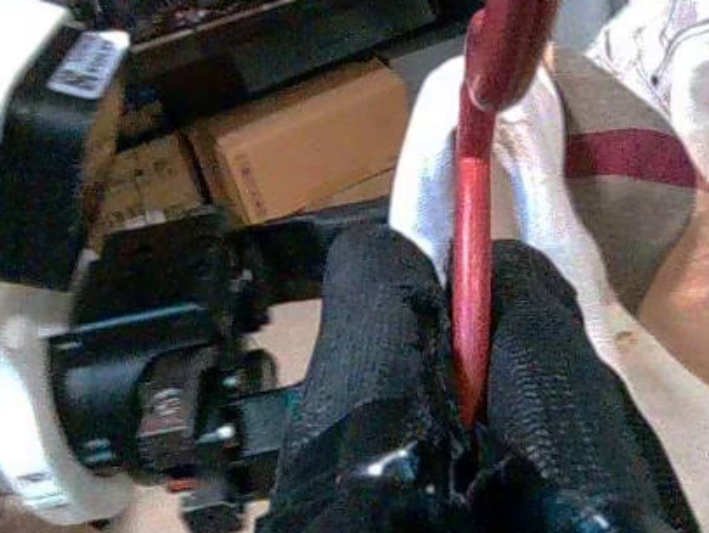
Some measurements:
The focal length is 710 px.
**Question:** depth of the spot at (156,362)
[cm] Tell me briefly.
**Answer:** Along the camera's viewing axis, the spot at (156,362) is 14.2 centimetres out.

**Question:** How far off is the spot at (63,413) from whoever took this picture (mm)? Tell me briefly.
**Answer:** From where the picture was taken, the spot at (63,413) is about 142 millimetres away.

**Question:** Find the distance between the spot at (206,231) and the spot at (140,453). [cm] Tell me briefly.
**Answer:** A string stretched from the spot at (206,231) to the spot at (140,453) would measure 5.0 centimetres.

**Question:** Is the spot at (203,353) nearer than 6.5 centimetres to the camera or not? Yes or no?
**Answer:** no

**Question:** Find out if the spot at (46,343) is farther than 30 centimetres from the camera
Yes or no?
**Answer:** no

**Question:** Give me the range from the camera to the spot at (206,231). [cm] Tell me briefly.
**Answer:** From where the picture was taken, the spot at (206,231) is about 16.5 centimetres away.

